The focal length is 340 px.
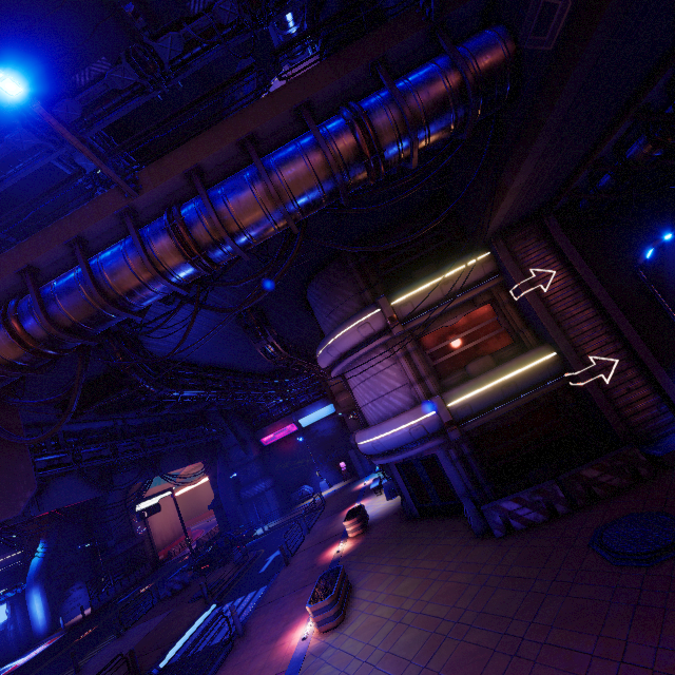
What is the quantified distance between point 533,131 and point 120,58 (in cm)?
1559

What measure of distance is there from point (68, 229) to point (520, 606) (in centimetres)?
1401

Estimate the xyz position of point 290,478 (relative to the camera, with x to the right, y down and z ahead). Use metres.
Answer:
(-5.20, 15.61, 37.41)

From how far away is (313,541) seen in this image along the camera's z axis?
20.2 meters

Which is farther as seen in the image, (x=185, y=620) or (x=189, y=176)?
(x=185, y=620)

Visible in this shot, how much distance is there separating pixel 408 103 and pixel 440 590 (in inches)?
505

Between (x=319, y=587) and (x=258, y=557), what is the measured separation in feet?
47.1

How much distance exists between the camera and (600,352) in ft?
40.6

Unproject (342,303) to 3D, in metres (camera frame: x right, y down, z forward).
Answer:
(0.23, -1.63, 16.05)

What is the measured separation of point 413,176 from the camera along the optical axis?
9.19 m

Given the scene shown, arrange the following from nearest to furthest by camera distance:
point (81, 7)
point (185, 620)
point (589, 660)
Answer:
point (589, 660), point (81, 7), point (185, 620)

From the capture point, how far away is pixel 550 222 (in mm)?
13141

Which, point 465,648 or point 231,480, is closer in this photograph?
point 465,648

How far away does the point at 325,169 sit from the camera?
8.00m

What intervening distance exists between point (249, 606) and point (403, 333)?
14.6 meters

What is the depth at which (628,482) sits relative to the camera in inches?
401

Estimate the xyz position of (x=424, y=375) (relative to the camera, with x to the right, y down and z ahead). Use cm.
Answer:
(368, 163, 1428)

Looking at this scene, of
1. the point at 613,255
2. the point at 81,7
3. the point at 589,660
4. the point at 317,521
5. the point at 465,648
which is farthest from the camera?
the point at 317,521

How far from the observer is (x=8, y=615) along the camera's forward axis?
30984 millimetres

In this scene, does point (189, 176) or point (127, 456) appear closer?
point (189, 176)

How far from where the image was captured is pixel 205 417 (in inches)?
1391

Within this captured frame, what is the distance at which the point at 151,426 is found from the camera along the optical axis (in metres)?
29.2

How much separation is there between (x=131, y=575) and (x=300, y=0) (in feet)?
167
